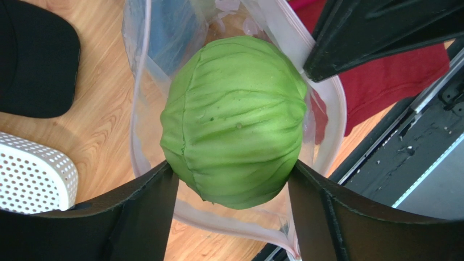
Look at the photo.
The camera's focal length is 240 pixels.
How far is the fingertip position from the white basket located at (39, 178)? About 42.8 cm.
How far in front of the end effector tip, along its axis, is the cap? About 23.6 cm.
Would a move to the left bring the gripper in line with the cap? True or false? True.
Depth of the pale green cabbage from the viewer? About 10.2 cm.
